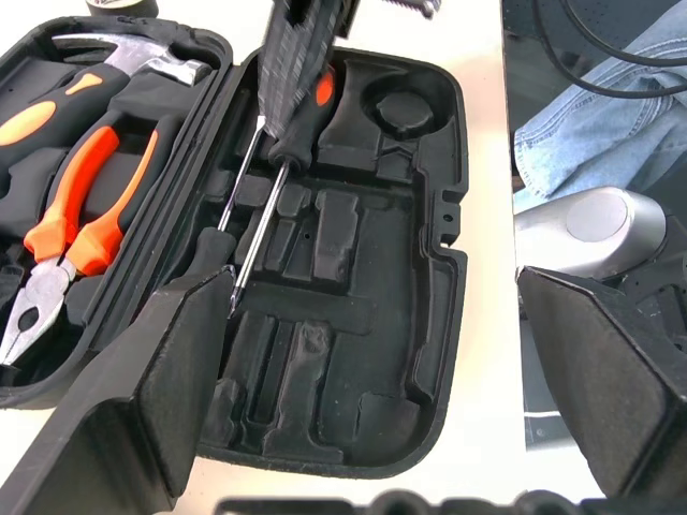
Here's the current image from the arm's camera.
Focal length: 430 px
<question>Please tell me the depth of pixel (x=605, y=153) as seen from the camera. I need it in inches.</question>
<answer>about 24.0 in</answer>
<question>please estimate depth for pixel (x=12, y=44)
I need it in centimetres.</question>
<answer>about 28.7 cm</answer>
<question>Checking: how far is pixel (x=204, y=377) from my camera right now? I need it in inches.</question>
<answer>about 3.2 in</answer>
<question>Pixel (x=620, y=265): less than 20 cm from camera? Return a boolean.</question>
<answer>false</answer>
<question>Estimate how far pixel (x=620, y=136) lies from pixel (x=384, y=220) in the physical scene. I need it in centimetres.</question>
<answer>about 52.3 cm</answer>
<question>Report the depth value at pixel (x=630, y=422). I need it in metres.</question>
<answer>about 0.064 m</answer>
